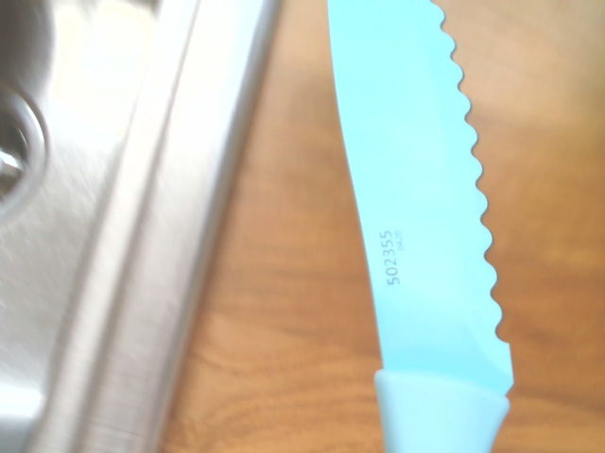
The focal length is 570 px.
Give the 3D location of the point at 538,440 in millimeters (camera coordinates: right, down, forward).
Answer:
(82, 77, 203)

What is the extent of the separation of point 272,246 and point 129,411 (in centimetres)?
7.4

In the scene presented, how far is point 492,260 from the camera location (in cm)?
21.0

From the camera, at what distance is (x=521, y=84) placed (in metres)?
0.22

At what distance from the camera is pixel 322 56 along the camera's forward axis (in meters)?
0.22

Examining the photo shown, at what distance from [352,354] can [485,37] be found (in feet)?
0.43

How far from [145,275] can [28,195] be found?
5.3cm

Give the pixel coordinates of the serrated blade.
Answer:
(417, 208)

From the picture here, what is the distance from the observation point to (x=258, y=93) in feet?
0.71

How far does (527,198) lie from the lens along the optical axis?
213 millimetres

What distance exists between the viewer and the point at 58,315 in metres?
0.20

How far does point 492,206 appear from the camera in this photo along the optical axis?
0.21 meters

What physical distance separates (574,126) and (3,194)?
0.696 feet

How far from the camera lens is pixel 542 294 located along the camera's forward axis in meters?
0.21

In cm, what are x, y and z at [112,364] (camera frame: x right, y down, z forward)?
(-6.5, 4.9, 19.7)
